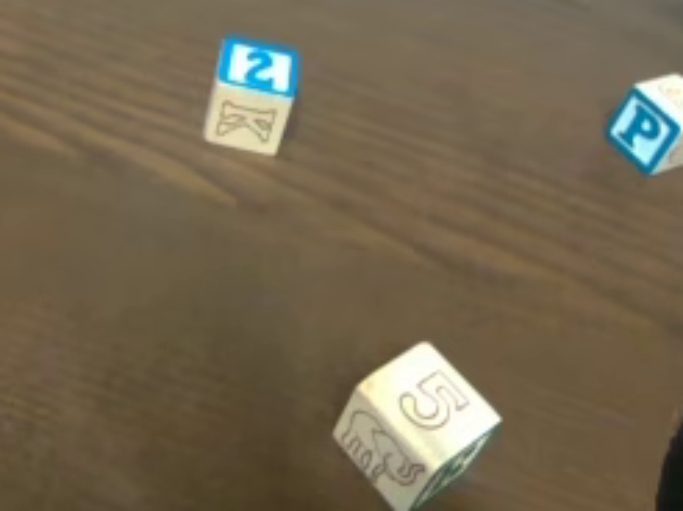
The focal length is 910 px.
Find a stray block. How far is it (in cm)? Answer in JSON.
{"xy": [256, 68], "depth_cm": 33.6}
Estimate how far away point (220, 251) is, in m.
0.31
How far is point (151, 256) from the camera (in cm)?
30.1
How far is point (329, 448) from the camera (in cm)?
26.0
